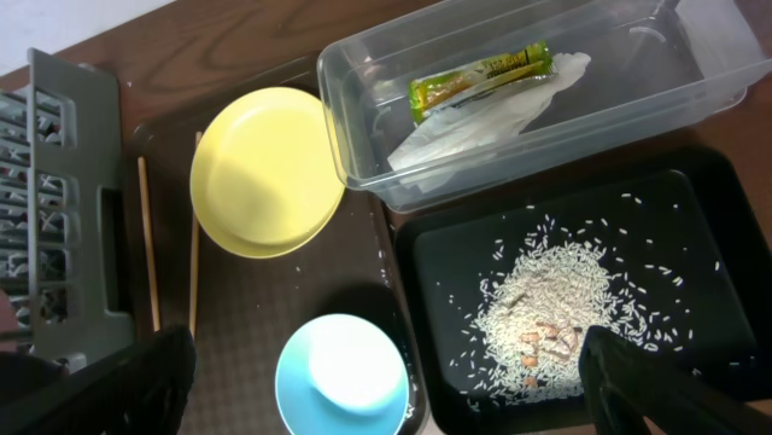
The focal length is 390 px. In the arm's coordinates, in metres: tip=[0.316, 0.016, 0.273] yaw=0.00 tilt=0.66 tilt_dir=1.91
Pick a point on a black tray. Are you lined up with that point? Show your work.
Black tray: at (688, 179)
Going straight down, the gripper lands at: (459, 310)
Error right in the picture ~ 0.197 m
Error up in the picture ~ 0.112 m
Picture right, in the arm's axes = (cos(yaw), sin(yaw)) = (cos(0.00), sin(0.00)) = (1.000, 0.000)
Picture up, in the arm's axes = (-sin(yaw), cos(yaw)) = (0.000, 1.000)
Move = error right * picture right + error up * picture up = 0.197 * (1.000, 0.000) + 0.112 * (0.000, 1.000) = (0.197, 0.112) m
Target = tip + move = (0.316, 0.016) + (0.197, 0.112) = (0.513, 0.128) m
Distance to move = sqrt(0.197**2 + 0.112**2) = 0.227 m
Lined up (within 0.02 m)? 0.227 >= 0.02, so no
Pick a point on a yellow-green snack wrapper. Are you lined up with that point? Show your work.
Yellow-green snack wrapper: at (440, 90)
Going straight down, the gripper lands at: (459, 310)
Error right in the picture ~ -0.009 m
Error up in the picture ~ 0.206 m
Picture right, in the arm's axes = (cos(yaw), sin(yaw)) = (cos(0.00), sin(0.00)) = (1.000, 0.000)
Picture up, in the arm's axes = (-sin(yaw), cos(yaw)) = (0.000, 1.000)
Move = error right * picture right + error up * picture up = -0.009 * (1.000, 0.000) + 0.206 * (0.000, 1.000) = (-0.009, 0.206) m
Target = tip + move = (0.316, 0.016) + (-0.009, 0.206) = (0.307, 0.222) m
Distance to move = sqrt((-0.009)**2 + 0.206**2) = 0.206 m
Lined up (within 0.02 m)? 0.206 >= 0.02, so no
